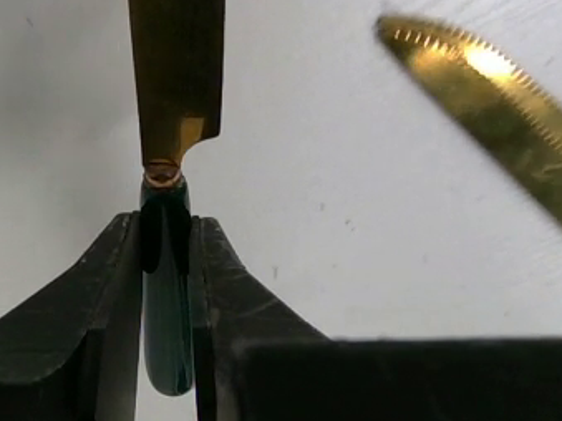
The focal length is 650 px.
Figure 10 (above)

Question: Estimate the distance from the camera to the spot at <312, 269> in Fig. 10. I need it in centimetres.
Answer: 22.8 cm

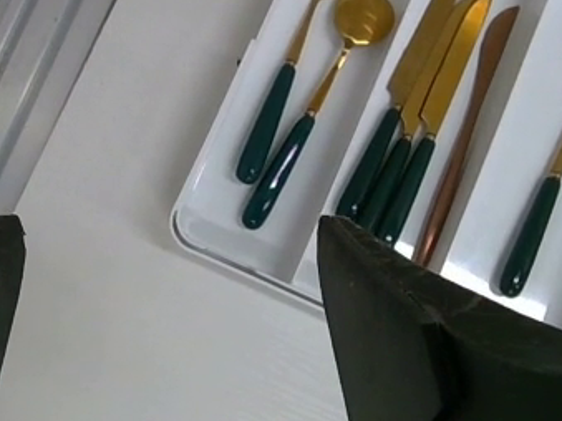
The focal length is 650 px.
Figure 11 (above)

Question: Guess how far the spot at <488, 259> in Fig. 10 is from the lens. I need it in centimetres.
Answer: 23.3 cm

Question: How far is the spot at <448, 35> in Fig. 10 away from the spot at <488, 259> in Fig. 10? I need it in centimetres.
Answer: 8.5 cm

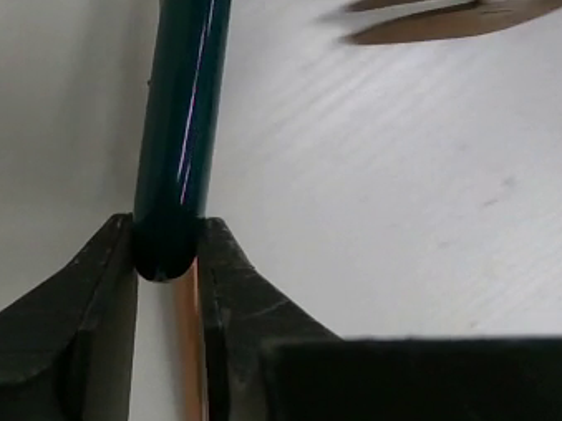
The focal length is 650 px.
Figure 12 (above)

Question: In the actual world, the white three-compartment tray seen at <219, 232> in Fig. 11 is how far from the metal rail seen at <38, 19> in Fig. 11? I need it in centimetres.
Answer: 20.0 cm

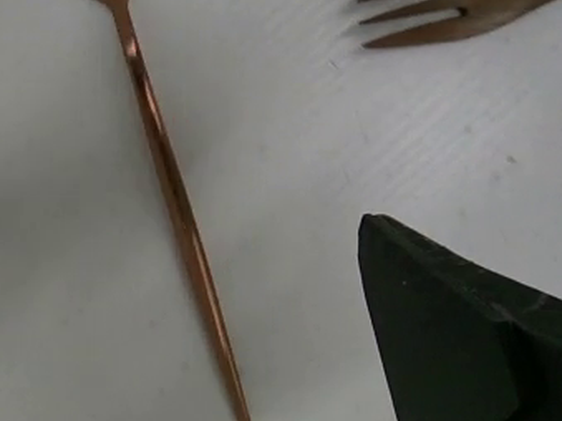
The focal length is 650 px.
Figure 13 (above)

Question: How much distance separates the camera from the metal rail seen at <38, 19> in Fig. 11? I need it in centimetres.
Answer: 43.5 cm

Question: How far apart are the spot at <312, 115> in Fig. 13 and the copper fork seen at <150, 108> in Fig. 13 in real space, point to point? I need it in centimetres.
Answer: 5.1 cm

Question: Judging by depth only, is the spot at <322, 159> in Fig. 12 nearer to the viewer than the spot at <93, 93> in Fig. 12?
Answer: no

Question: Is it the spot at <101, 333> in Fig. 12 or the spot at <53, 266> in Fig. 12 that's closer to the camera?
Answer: the spot at <101, 333> in Fig. 12

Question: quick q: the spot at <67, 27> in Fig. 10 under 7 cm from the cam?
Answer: no

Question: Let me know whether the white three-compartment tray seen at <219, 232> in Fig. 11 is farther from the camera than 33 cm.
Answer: yes

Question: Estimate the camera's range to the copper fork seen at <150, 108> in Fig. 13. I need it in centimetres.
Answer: 19.0 cm

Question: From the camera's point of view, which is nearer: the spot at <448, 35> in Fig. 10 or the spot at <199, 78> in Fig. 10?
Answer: the spot at <199, 78> in Fig. 10

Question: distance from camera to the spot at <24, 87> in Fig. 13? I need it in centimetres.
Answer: 18.4 cm

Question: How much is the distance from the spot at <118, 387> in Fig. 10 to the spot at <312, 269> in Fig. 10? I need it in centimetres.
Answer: 13.5 cm

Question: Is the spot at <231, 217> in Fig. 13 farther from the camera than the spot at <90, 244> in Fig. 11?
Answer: no

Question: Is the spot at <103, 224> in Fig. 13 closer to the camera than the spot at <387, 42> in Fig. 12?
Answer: no

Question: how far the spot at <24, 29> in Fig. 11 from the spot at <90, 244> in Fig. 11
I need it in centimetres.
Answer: 16.4 cm

